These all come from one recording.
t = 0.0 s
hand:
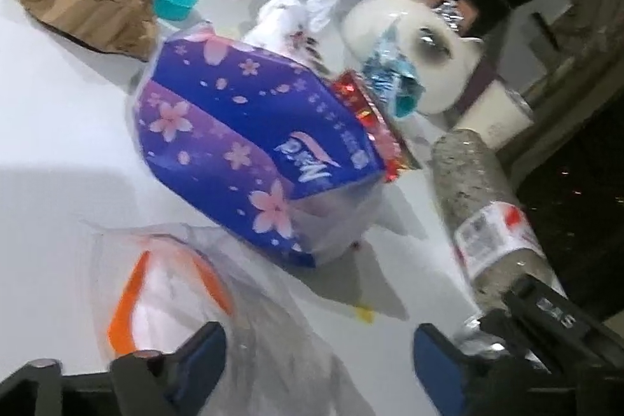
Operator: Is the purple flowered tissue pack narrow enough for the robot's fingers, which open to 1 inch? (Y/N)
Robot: N
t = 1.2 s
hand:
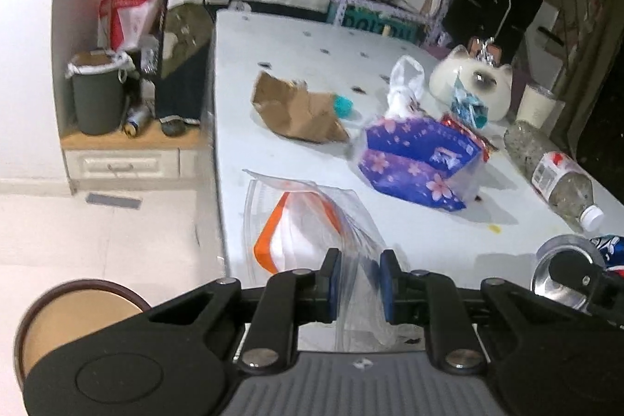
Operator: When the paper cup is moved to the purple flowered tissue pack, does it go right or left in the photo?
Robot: left
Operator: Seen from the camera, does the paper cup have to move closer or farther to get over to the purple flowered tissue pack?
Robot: closer
